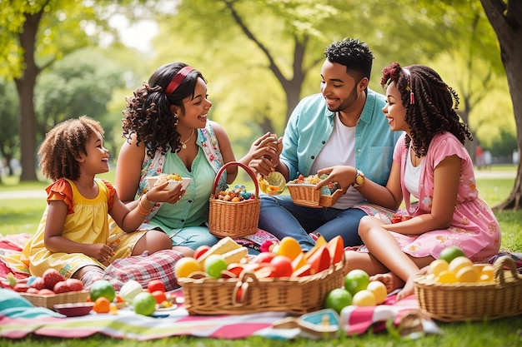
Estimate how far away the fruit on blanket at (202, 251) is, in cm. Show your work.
Edge pixels: (193, 258), (208, 245)
Actual span ≈ 12.4 cm
Span in pixels = √((208 - 193)² + (258 - 245)²) = 20 px
Focal length ≈ 640 px
Depth = focal length × actual span / span in pixels = 640 × 12.4 / 20 = 396.8 cm
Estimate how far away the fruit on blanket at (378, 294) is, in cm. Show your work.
Edge pixels: (370, 281), (383, 302)
Actual span ≈ 14.7 cm
Span in pixels = √((383 - 370)² + (302 - 281)²) = 25 px
Depth = focal length × actual span / span in pixels = 640 × 14.7 / 25 = 376.3 cm
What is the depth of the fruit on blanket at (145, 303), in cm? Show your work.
Edge pixels: (144, 291), (144, 315)
Actual span ≈ 13.9 cm
Span in pixels = 315 - 291 = 24 px
Depth = focal length × actual span / span in pixels = 640 × 13.9 / 24 = 370.7 cm
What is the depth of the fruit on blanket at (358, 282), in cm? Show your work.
Edge pixels: (353, 269), (353, 295)
Actual span ≈ 15.6 cm
Span in pixels = 295 - 269 = 26 px
Depth = focal length × actual span / span in pixels = 640 × 15.6 / 26 = 384.0 cm
